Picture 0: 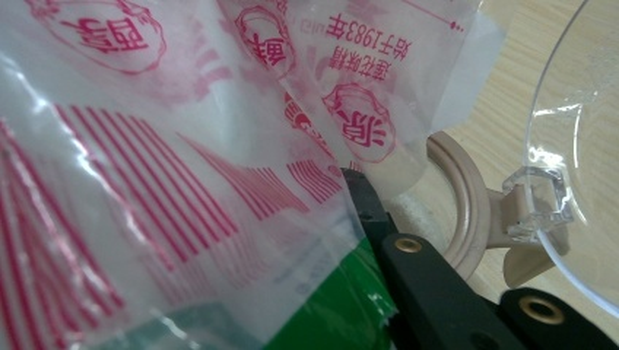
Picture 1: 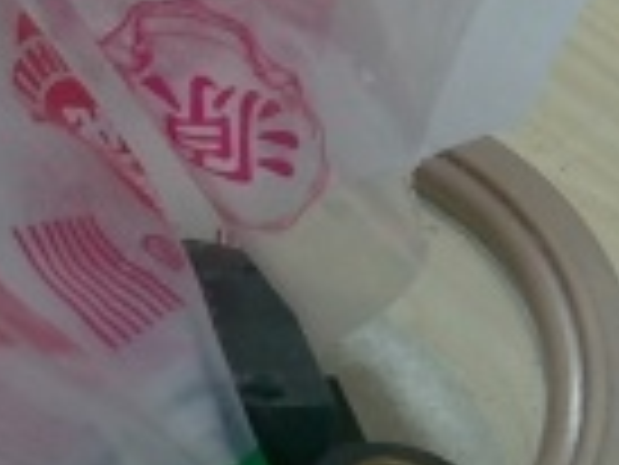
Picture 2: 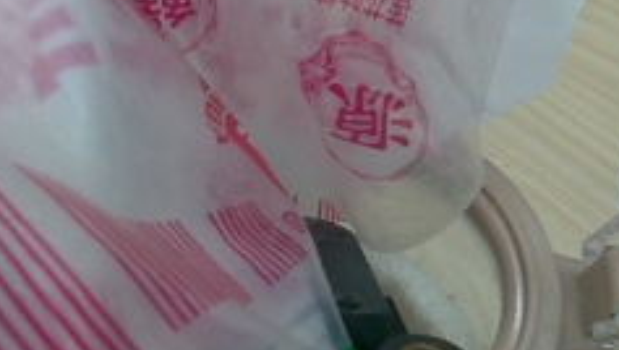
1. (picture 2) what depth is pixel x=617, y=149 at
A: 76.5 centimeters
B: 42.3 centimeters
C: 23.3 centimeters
C
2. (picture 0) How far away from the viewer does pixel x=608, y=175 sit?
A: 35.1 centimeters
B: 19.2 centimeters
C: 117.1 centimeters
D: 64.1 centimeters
B
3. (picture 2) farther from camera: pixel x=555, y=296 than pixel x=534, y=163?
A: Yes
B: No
B
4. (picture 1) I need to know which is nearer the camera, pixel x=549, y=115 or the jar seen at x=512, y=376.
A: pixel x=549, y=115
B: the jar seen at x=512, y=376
B
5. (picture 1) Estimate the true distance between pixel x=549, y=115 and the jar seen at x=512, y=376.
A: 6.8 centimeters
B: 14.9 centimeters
A
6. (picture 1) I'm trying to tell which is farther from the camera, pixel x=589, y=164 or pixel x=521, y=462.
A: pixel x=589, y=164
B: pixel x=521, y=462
A
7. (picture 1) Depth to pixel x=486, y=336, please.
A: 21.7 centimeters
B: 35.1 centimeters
A
